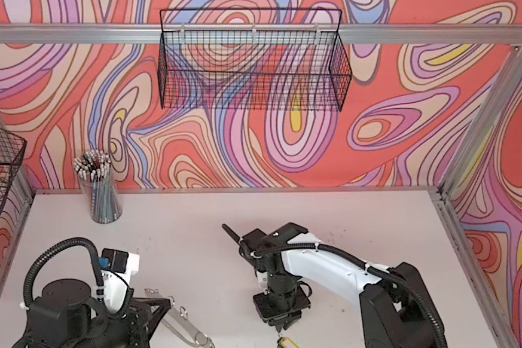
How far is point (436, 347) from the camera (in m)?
0.595
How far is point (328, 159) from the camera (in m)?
1.213
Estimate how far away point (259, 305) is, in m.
0.876
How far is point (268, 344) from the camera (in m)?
0.945
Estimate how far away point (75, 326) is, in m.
0.522
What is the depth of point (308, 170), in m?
1.245
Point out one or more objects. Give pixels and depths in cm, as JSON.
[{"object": "loose key with yellow tag", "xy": [286, 344], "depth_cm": 94.5}, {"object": "metal cup of pens", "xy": [93, 169], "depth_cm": 104.0}]
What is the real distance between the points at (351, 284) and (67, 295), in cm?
37.6
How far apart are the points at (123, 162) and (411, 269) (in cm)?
84.2
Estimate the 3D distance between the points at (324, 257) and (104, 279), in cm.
32.6
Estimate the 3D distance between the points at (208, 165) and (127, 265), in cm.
66.2
